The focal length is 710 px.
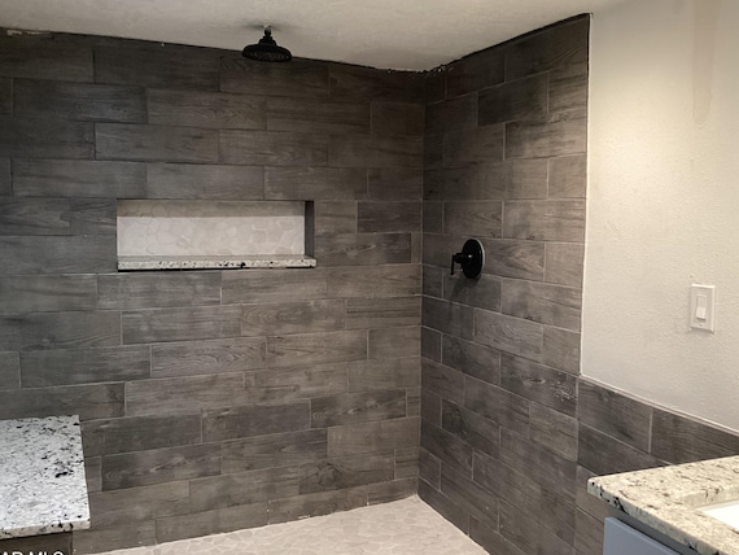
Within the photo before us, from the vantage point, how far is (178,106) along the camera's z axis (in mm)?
3121

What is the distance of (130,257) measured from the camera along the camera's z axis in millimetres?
3237

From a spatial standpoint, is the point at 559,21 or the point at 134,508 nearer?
the point at 559,21

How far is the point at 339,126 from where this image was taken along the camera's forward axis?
3426 millimetres

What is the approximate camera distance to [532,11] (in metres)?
2.49

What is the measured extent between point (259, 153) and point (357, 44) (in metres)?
0.66

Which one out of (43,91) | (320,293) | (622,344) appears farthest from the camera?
(320,293)

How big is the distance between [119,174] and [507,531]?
2.24 metres

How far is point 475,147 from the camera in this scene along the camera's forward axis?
318 cm

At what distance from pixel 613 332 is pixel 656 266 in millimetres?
299

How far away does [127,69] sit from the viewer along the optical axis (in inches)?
119

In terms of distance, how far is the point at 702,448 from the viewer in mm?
2076

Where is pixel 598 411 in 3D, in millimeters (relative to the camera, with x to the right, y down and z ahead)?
(810, 475, 2504)

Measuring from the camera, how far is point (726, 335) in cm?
202

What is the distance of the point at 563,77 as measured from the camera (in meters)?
2.65

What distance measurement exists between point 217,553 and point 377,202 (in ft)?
5.84

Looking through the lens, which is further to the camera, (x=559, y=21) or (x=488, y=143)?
(x=488, y=143)

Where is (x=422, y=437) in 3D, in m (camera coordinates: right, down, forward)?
(0.27, 0.83, 3.70)

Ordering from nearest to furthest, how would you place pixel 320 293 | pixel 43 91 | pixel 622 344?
pixel 622 344 < pixel 43 91 < pixel 320 293

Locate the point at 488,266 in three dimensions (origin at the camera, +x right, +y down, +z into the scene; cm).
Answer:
(52, -5, 310)

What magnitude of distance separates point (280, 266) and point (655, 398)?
1.77 m

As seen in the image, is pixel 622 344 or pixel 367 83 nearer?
pixel 622 344

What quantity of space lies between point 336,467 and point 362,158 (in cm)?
153
